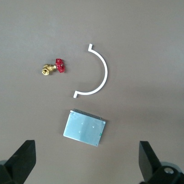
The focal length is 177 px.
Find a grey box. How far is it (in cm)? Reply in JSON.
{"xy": [84, 128], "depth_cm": 62.5}
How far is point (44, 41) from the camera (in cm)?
62.9
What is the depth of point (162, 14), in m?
0.609
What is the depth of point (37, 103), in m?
0.655
